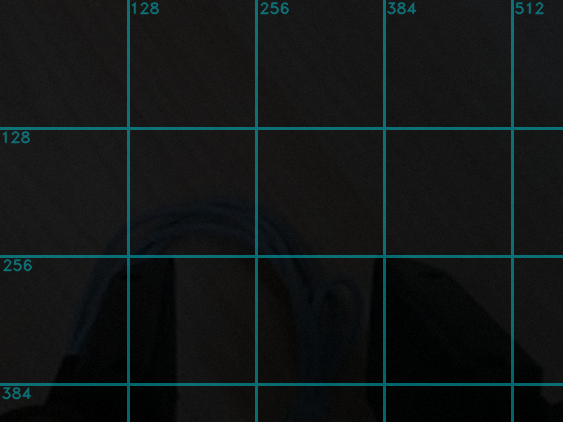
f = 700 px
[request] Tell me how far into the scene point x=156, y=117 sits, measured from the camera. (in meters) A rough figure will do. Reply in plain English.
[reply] 0.13 metres from the camera.
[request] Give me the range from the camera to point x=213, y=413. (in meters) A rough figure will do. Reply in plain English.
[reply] Maybe 0.12 metres.
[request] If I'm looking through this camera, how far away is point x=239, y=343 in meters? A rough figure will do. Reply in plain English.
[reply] 0.12 metres from the camera.
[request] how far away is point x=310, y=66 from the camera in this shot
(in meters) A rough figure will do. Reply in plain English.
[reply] It's roughly 0.12 metres from the lens.
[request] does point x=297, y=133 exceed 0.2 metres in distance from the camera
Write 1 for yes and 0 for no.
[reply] 0
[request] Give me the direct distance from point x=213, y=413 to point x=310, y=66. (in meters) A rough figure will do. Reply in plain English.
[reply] I'd say 0.06 metres.
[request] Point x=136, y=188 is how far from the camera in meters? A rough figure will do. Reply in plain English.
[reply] Its depth is about 0.13 metres.
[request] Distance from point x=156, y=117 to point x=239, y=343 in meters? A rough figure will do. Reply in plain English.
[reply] About 0.04 metres, straight-line.
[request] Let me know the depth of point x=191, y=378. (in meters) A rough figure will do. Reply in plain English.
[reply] Looks like 0.12 metres.
